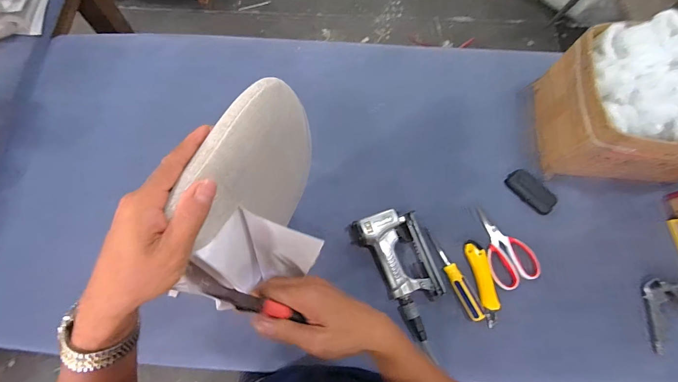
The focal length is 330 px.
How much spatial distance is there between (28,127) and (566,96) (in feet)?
3.800

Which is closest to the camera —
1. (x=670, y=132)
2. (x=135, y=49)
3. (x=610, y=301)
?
(x=670, y=132)

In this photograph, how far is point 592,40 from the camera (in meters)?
0.662

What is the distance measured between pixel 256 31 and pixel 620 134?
1684mm

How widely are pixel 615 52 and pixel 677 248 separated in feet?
1.427

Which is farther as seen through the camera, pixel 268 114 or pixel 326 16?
pixel 326 16

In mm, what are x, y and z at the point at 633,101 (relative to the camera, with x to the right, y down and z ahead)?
(538, -163, 625)

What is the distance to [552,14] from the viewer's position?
1874 millimetres

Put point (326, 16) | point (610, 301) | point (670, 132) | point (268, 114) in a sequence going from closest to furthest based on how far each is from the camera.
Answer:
point (268, 114), point (670, 132), point (610, 301), point (326, 16)

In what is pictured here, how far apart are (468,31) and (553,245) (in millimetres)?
1486

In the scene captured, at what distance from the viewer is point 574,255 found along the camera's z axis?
0.746 meters

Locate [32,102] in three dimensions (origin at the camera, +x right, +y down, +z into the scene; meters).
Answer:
(-0.696, -0.201, 0.730)

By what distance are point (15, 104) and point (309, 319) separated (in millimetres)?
859

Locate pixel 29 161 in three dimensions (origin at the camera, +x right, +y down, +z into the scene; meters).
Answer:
(-0.681, -0.066, 0.709)

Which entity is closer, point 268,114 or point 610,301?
point 268,114

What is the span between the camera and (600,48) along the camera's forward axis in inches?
26.16

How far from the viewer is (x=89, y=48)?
0.805 meters

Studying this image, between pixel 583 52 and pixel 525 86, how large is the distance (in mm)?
145

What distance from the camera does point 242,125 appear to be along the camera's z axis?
11.34 inches

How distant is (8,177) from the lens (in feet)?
2.268

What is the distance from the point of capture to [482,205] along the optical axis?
754mm

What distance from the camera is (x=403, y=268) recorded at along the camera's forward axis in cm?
70.1
